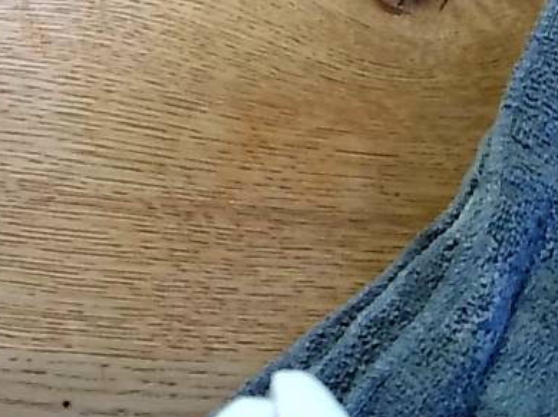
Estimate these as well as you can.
[request] depth of the towel at [518, 327]
I need it in cm.
[reply] 12.3cm.
[request] Distance of the spot at pixel [95, 17] relative to the towel at [518, 327] in cm?
[reply] 10.7cm.
[request] So how far is the table at [60, 197] from the spot at pixel [359, 10] in cm?
[reply] 7.4cm.
